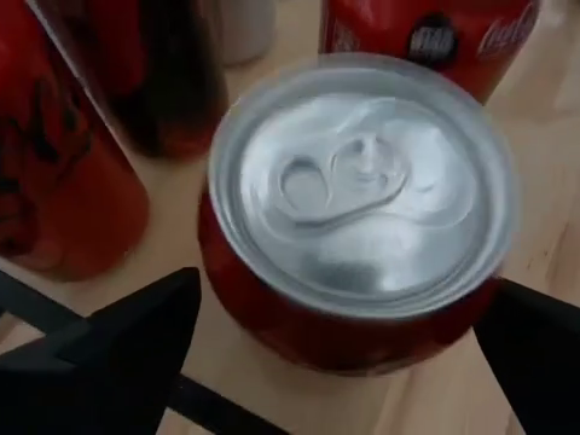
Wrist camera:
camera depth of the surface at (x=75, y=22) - 13.5 cm
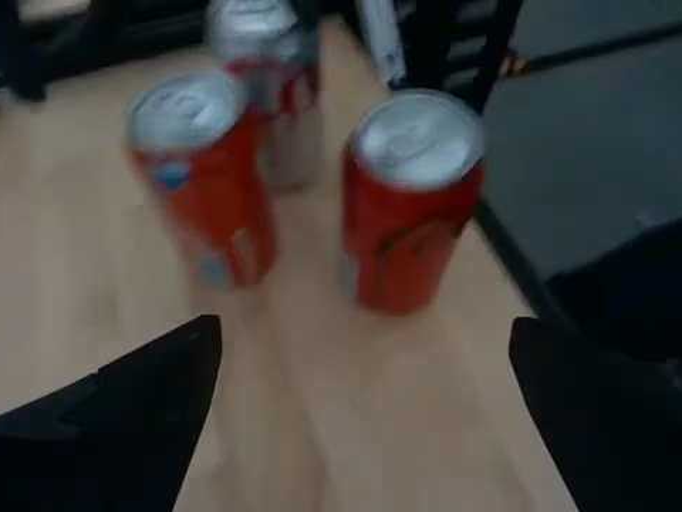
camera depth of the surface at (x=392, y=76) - 40.5 cm
